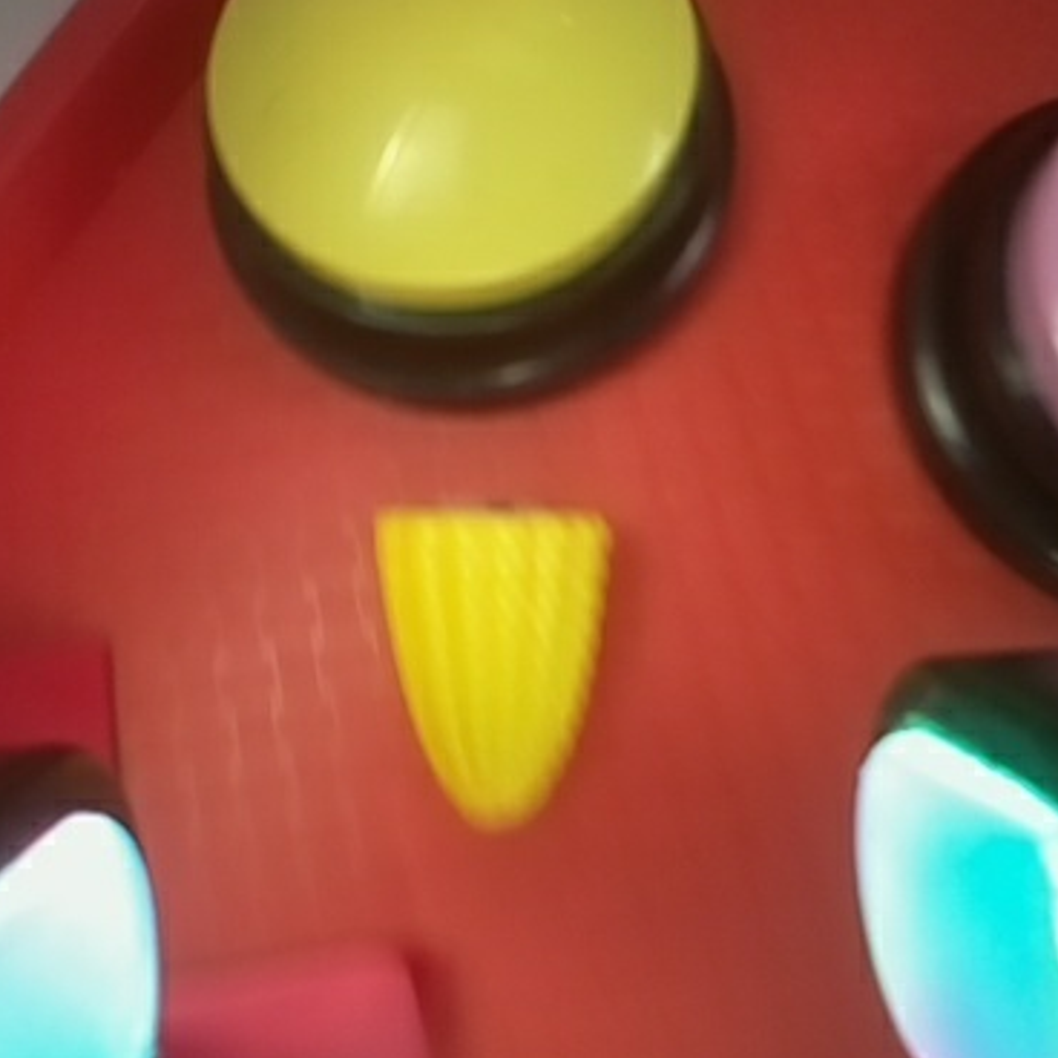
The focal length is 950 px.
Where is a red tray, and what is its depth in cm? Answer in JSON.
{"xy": [47, 438], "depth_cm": 16.1}
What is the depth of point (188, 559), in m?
0.155
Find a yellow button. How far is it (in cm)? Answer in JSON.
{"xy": [455, 58], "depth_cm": 13.0}
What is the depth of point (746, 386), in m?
0.157
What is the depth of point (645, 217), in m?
0.136
